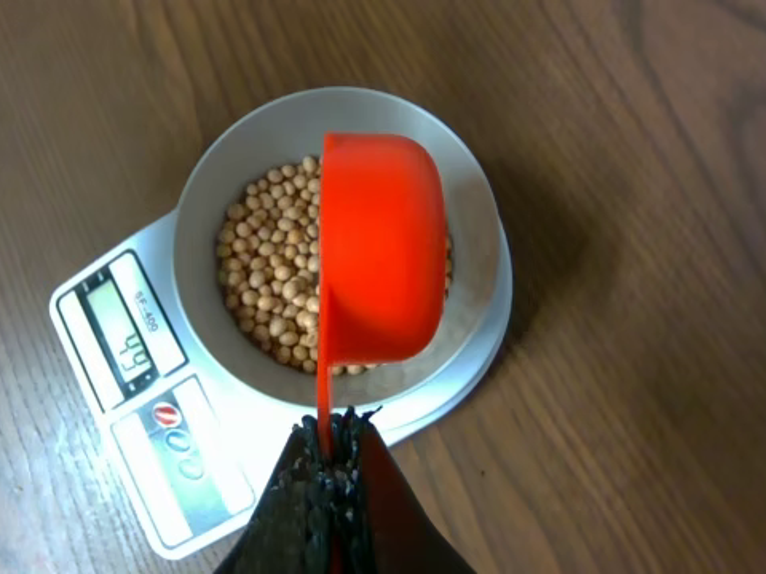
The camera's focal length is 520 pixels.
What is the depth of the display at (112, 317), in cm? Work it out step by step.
True span ≈ 5.0 cm
Endpoints: (98, 287), (138, 374)
Span in the image = √((138 - 98)² + (374 - 287)²) = 96 px
Distance = focal length · true span / span in the image = 520 · 5.0 / 96 = 27.1 cm
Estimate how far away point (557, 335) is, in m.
0.250
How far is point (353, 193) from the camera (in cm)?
11.7
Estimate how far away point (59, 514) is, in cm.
27.4
